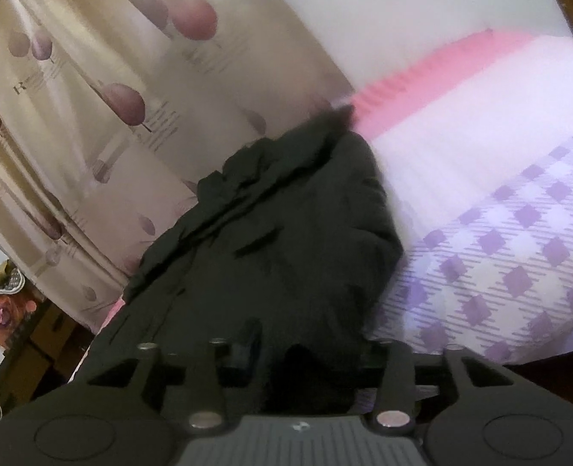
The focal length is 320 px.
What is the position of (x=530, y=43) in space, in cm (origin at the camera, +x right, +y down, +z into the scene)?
(32.7, -27.1, 28.1)

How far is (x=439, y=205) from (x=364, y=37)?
0.584m

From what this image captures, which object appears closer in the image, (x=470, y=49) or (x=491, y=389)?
(x=491, y=389)

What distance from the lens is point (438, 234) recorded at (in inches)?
6.95

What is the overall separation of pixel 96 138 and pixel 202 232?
629mm

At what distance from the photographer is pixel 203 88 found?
690 mm

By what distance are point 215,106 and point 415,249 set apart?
0.669 meters

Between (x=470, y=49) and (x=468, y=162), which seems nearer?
(x=468, y=162)

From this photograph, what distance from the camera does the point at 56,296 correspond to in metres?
1.068

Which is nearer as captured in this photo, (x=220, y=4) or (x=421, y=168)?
(x=421, y=168)

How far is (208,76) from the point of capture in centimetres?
65.9

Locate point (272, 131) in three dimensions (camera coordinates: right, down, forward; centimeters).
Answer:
(-3.5, -24.2, 73.2)

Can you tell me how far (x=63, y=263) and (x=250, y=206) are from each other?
1129 millimetres

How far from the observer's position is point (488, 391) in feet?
0.183

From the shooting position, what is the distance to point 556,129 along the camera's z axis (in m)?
0.156

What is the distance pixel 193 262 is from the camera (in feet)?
1.356

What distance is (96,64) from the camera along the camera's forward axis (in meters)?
0.622
